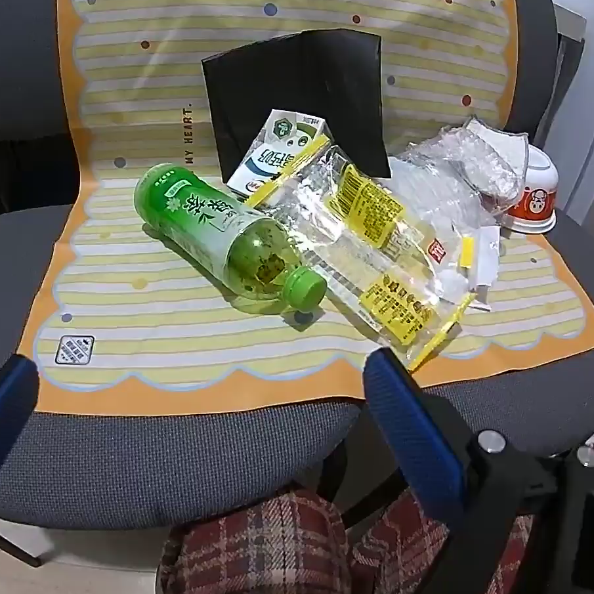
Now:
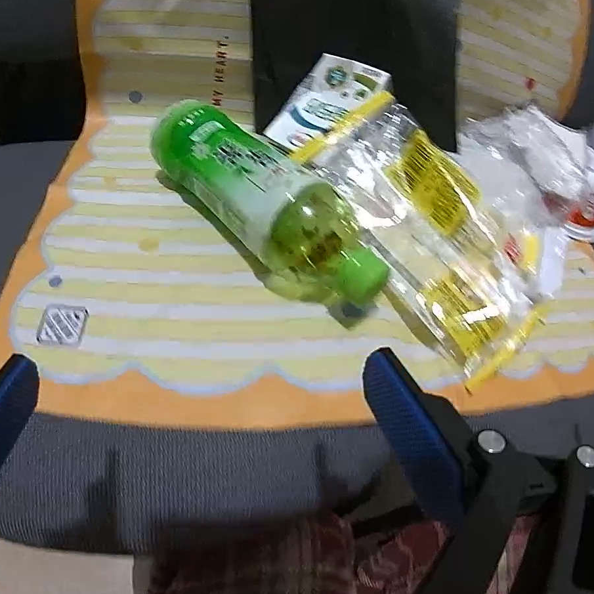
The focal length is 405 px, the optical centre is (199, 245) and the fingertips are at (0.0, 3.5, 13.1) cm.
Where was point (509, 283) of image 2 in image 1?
[440, 280]
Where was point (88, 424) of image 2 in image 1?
[98, 420]
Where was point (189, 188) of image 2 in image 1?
[168, 235]
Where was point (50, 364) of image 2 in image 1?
[66, 379]
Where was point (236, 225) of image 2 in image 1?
[205, 261]
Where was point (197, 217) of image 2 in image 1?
[177, 259]
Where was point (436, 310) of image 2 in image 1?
[373, 309]
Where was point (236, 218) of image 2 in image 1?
[204, 255]
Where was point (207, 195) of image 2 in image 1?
[181, 239]
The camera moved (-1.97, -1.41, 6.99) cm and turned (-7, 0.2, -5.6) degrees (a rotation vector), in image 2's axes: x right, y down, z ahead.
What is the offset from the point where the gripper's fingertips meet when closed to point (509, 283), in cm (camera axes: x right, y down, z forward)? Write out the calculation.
In image 1: (440, 280)
Lens distortion: too large to triangulate
Depth by eye ≈ 20.5 cm
Right of the camera ≈ 20.0 cm
Down from the camera ≈ 2.5 cm
Offset = (right, down, depth) - fingertips = (20.0, 2.5, 20.5) - (0.0, 3.5, 13.1) = (20.0, -1.0, 7.4) cm
Between the fingers? no
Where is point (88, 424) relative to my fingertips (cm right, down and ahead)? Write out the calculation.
In image 1: (98, 420)
Lens distortion: large, but it mostly cancels out here
Without the rotation = (98, 420) rotated by (7, -0.2, 5.6) degrees = (87, 354)
Shift in y = 354 - 424 = -70 px
Pixels from centre = 354 - 245 = 109 px
Depth = (focal length · move down - pixels from centre · move ahead) / shift = (405 · (-1.41) - 109 · 6.99) / (-70) = (-571.05 - 761.91) / (-70) = -1332.96 / (-70) = 19.0 cm
Right of the camera ≈ -5.7 cm
Down from the camera ≈ 9.3 cm
Offset = (right, down, depth) - fingertips = (-5.7, 9.3, 19.0) - (0.0, 3.5, 13.1) = (-5.7, 5.8, 5.9) cm
Between the fingers? no
